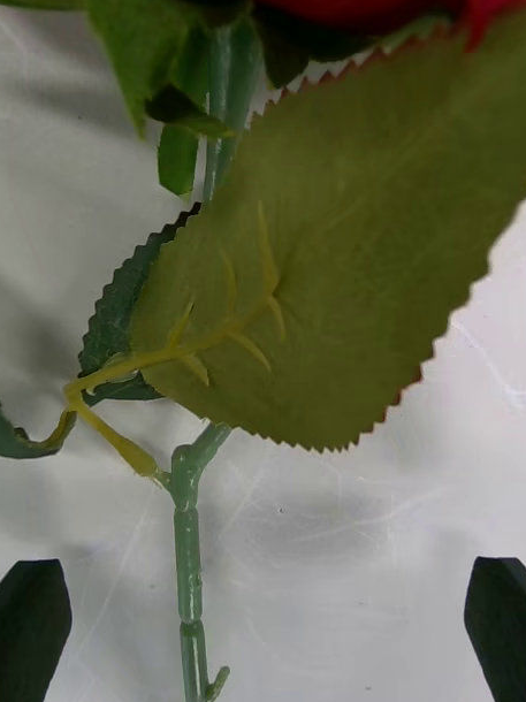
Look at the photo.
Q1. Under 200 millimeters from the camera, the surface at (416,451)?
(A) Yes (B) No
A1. (A) Yes

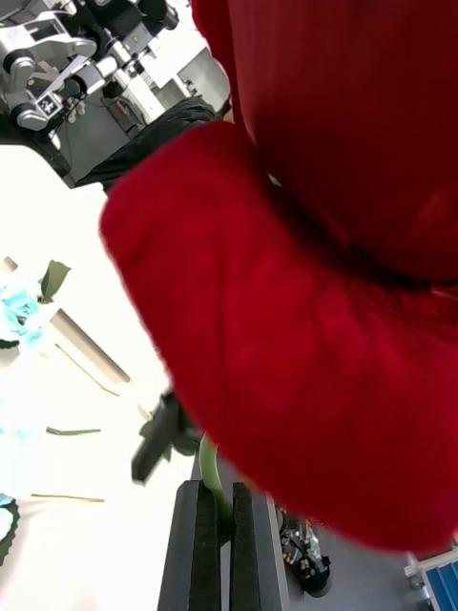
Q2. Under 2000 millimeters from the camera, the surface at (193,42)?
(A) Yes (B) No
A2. (B) No

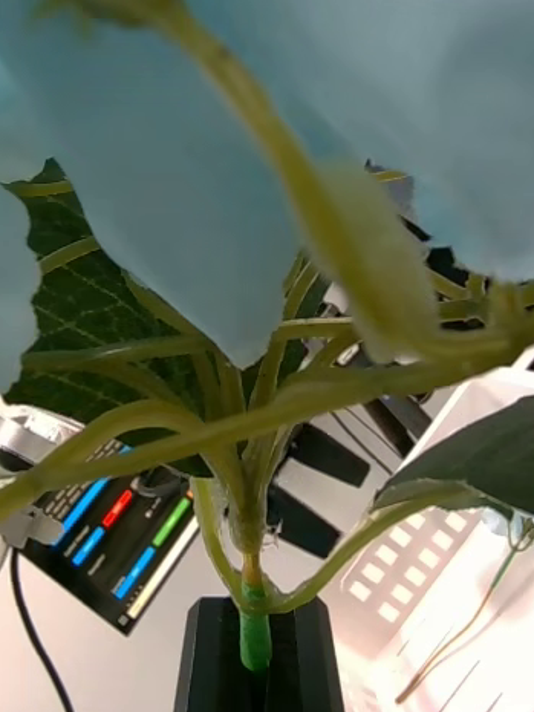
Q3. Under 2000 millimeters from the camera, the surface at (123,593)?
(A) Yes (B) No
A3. (A) Yes

